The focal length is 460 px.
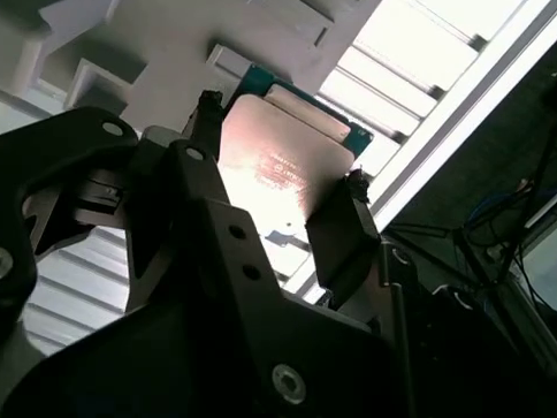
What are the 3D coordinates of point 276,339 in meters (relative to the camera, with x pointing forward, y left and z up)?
(0.068, 0.000, -0.019)

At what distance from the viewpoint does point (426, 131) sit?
13.36 inches

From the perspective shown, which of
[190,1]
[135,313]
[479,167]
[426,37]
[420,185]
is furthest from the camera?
[479,167]

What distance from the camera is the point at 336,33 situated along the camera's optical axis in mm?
290

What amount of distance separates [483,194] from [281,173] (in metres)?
1.357

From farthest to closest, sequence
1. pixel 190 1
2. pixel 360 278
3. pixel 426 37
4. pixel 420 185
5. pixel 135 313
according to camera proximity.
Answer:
pixel 420 185
pixel 426 37
pixel 190 1
pixel 360 278
pixel 135 313

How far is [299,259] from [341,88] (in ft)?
0.510

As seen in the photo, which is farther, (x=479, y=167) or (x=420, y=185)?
(x=479, y=167)

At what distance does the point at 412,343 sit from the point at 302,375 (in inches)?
1.16

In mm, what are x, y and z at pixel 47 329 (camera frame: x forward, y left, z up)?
(447, 233, -123)

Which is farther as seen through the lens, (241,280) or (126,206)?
(126,206)

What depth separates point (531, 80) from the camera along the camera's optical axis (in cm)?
119.3

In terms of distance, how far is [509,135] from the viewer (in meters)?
1.273

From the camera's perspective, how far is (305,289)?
1.379 ft

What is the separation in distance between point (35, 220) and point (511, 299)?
122.8 centimetres

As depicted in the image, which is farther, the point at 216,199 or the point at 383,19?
the point at 383,19

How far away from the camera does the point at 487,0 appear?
29.0 centimetres

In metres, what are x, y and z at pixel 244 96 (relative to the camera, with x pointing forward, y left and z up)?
(0.130, 0.010, 0.033)

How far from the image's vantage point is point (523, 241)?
51.03 inches

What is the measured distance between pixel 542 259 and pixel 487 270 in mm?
254

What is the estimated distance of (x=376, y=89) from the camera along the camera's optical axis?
32.1cm

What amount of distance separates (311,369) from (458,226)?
1461mm

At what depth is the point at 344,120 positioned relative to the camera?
5.50 inches
